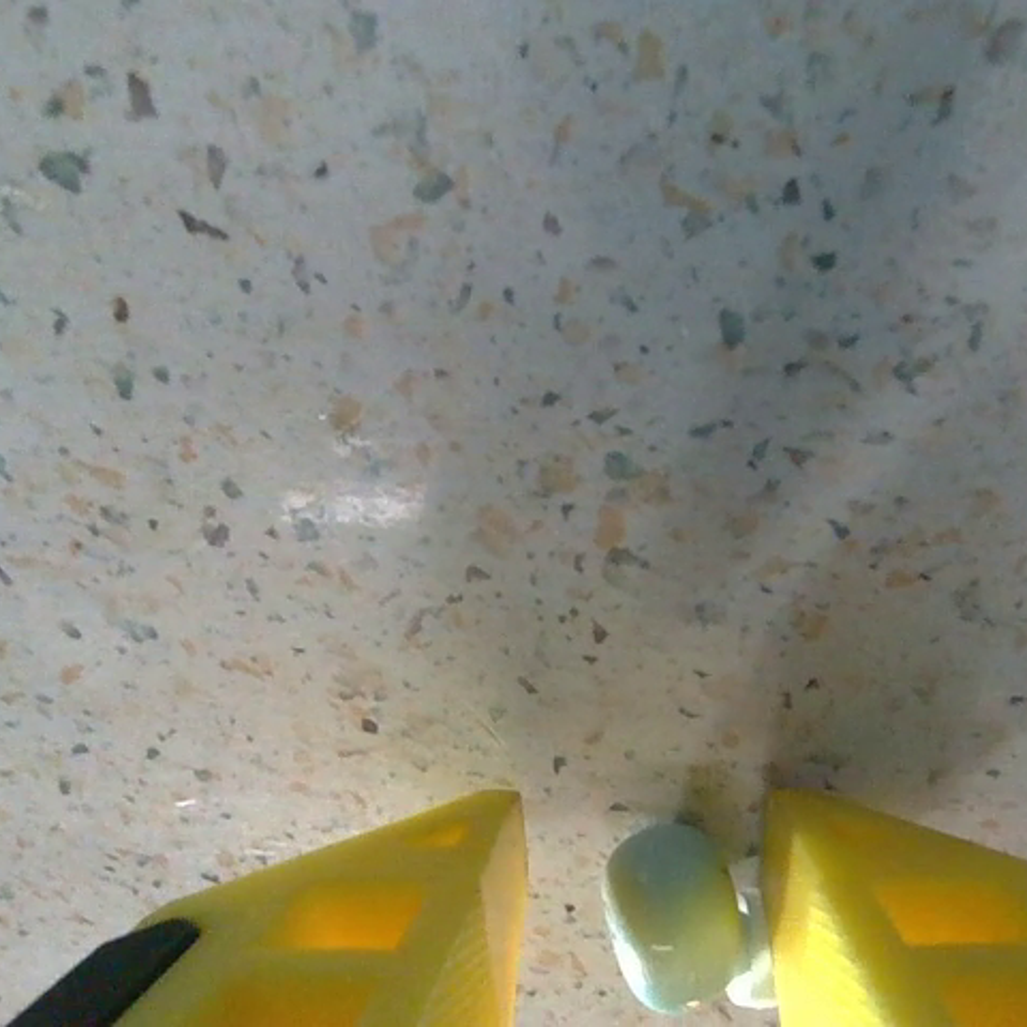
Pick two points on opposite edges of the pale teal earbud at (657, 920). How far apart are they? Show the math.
Physical size ≈ 1.4 cm
Opposite edges: (611, 937), (734, 893)
Size in the image = √((734 − 611)² + (937 − 893)²) = 131 px
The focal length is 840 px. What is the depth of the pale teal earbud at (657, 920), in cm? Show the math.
Distance = focal length × physical size / size in the image = 840 × 1.4 / 131 = 9.0 cm
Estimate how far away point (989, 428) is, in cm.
6.9
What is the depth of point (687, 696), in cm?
8.7
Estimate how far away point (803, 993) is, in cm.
7.4
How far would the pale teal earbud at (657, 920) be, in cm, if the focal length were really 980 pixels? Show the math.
Distance = focal length × physical size / size in the image = 980 × 1.4 / 131 = 10.5 cm
